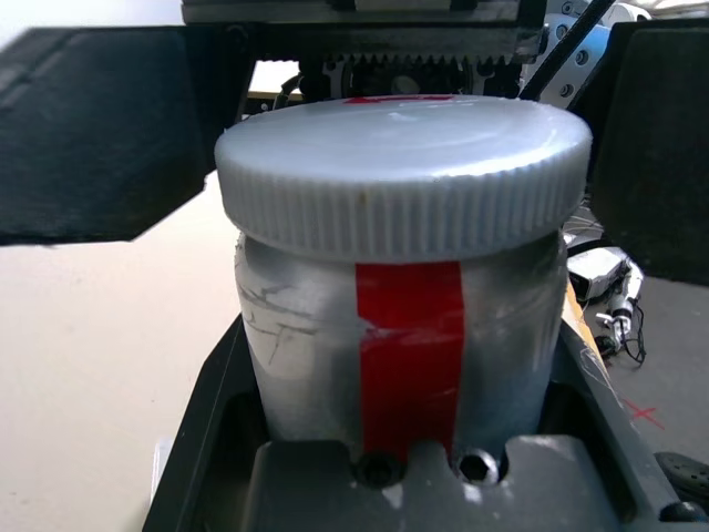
The distance between the lens and the point at (409, 438) is 7 cm.
The distance separating the point at (259, 310) and the point at (516, 406) is roughly 5 cm.
Measured from the camera, the bottle at (403, 334) is 6 cm away.
From the lens, the point at (259, 310) is about 7 cm away.
The vector from the point at (402, 272) to the point at (257, 234) has a length of 2 cm.
The depth of the point at (257, 234) is 6 cm.
Between the point at (409, 438) and the bottle at (403, 334), the distance is 2 cm.
